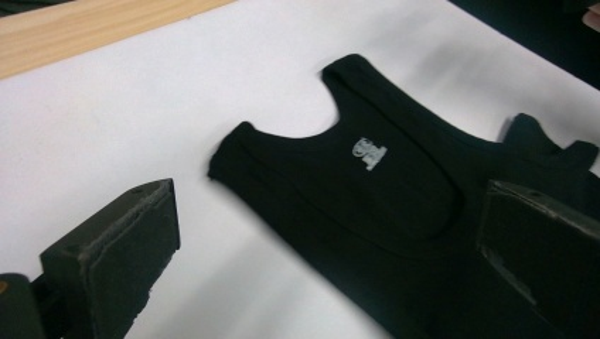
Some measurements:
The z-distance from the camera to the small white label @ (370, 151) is 25.9 centimetres.
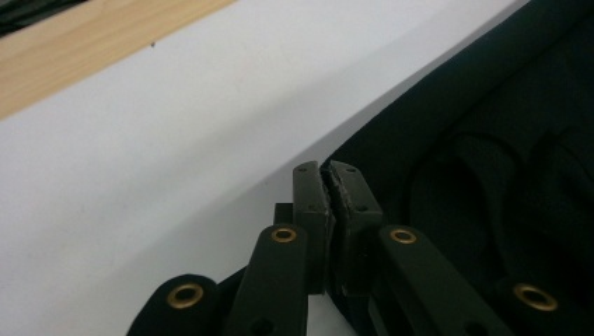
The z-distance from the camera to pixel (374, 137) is 16.7 centimetres.
